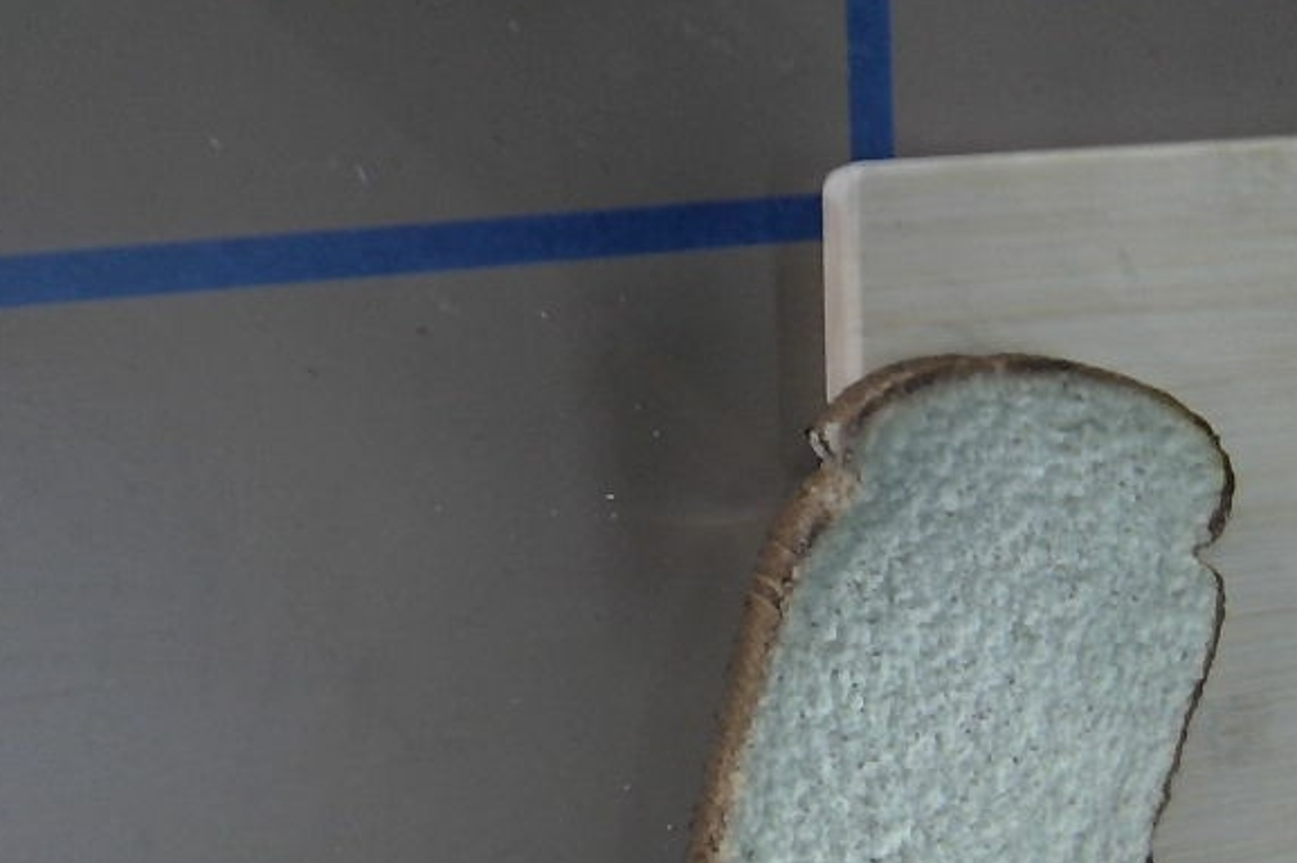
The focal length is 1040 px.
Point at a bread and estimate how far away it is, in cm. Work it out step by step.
Pixel: (985, 603)
Opposite edges: (747, 610), (1191, 714)
Size in pixels = √((1191 - 747)² + (714 - 610)²) = 456 px
Physical size ≈ 10.6 cm
Depth = focal length × physical size / size in pixels = 1040 × 10.6 / 456 = 24.2 cm
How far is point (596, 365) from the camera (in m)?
0.225
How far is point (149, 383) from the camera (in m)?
0.210
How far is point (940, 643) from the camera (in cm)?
22.5
